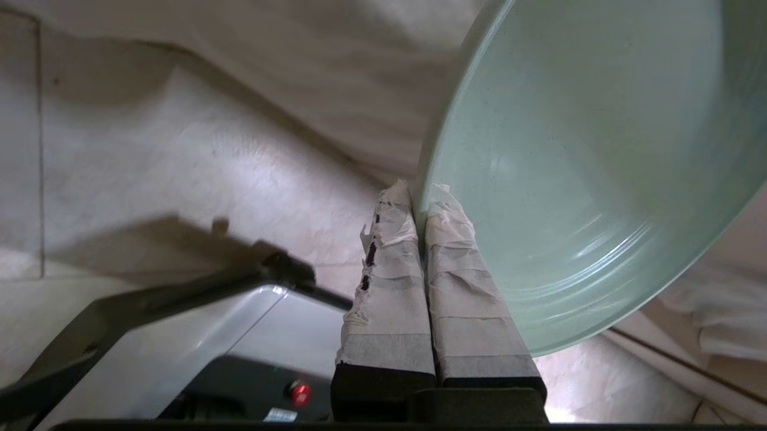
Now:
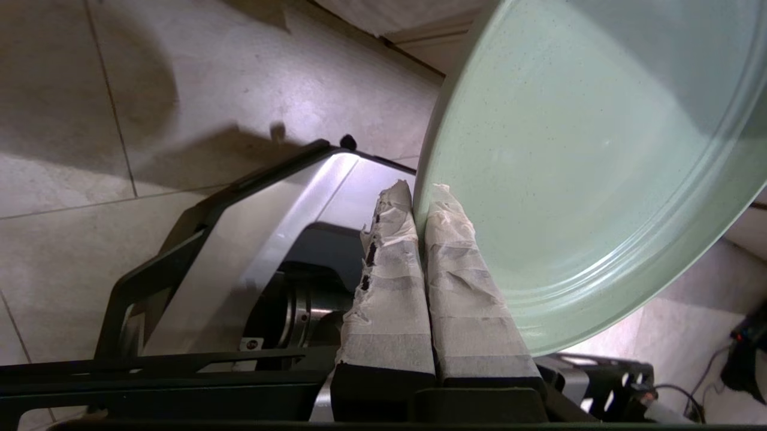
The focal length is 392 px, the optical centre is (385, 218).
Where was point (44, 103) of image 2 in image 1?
out of view
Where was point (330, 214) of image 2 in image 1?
[244, 346]
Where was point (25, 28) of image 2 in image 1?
out of view
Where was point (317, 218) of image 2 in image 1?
[229, 350]
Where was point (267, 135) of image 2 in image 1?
[208, 228]
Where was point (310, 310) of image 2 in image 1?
out of view
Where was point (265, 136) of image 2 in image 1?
[205, 229]
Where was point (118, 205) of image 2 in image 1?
[17, 283]
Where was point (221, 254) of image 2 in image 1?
[112, 379]
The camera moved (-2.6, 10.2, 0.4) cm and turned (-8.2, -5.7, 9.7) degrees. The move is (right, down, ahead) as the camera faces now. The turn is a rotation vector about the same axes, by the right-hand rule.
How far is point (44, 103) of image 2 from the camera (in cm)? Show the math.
Match in image 1: out of view, so can't triangulate
Estimated depth ≈ 47.8 cm
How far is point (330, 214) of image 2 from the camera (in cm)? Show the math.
Match in image 1: (244, 346)
Lens distortion: small
Without the rotation = (244, 346) rotated by (8.2, 5.7, -9.7) degrees = (308, 301)
Shift in y = 301 − 214 = 87 px
Pixels from centre = 301 − 218 = 83 px
Depth = (focal length × move down − pixels from centre × move ahead) ÷ shift = (392 × 10.2 − 83 × 0.4) ÷ 87 = (3998.4 − 33.2) ÷ 87 = 3965.2 ÷ 87 = 45.6 cm
